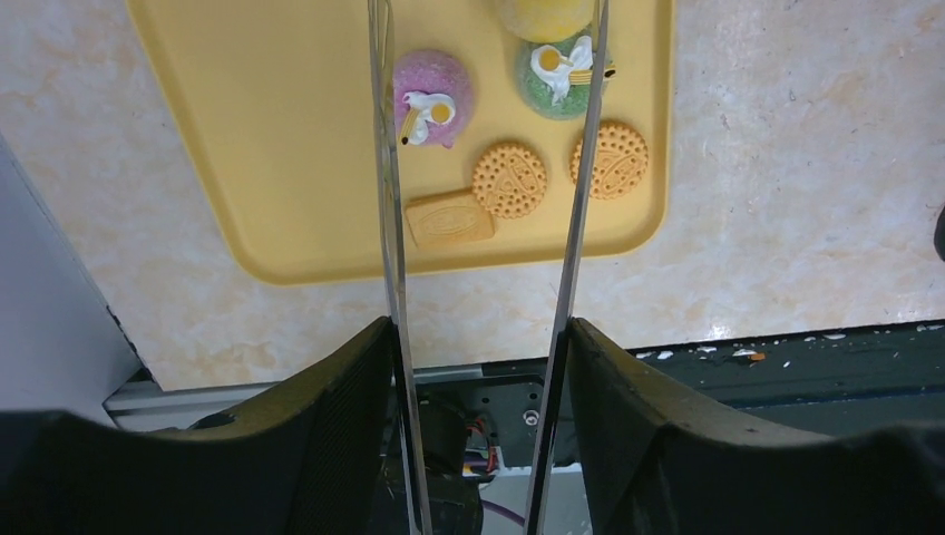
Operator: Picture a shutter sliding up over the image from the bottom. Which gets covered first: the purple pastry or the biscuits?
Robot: the biscuits
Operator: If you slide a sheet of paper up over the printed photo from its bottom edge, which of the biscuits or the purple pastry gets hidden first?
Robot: the biscuits
